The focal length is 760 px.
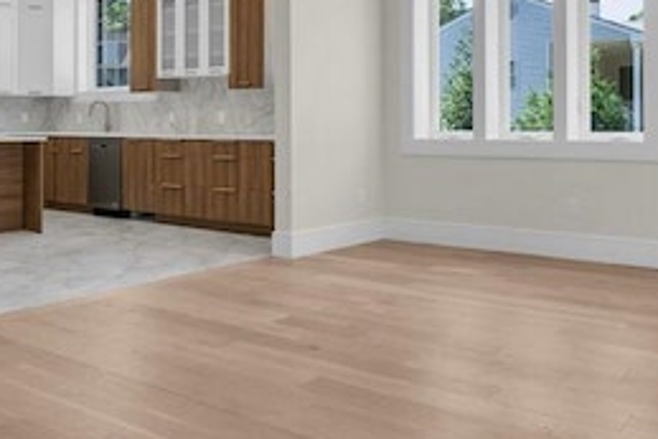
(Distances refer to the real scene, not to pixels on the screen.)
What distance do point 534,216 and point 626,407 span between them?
2.78m

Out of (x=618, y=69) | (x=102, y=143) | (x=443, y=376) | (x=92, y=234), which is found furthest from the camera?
(x=102, y=143)

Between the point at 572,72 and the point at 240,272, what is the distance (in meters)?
2.55

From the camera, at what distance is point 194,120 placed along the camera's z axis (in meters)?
7.97

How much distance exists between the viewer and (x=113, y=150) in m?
7.64

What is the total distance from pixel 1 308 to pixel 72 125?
217 inches

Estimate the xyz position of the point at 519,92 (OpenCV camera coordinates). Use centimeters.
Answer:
(139, -93, 538)

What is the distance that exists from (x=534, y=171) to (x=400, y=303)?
176 centimetres

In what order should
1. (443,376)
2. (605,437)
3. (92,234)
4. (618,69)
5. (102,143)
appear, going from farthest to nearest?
(102,143) > (92,234) > (618,69) > (443,376) > (605,437)

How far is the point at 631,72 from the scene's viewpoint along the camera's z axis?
4.77 meters

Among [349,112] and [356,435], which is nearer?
[356,435]

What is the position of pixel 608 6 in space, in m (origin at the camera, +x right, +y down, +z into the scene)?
(1.88, -1.43, 4.84)

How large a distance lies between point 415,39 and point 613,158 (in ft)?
5.77

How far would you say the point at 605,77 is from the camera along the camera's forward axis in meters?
4.91

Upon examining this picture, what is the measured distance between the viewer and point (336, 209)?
5611mm

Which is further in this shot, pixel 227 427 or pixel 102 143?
pixel 102 143

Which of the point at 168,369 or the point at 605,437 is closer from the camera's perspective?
the point at 605,437

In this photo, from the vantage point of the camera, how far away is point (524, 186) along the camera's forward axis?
5.22 m

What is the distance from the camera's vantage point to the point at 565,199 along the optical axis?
504 cm

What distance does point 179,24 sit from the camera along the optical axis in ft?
23.7

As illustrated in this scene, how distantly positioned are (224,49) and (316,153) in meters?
2.05

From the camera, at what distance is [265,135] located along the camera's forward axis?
21.3 ft

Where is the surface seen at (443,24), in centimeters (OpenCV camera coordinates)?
(90, -154, 577)
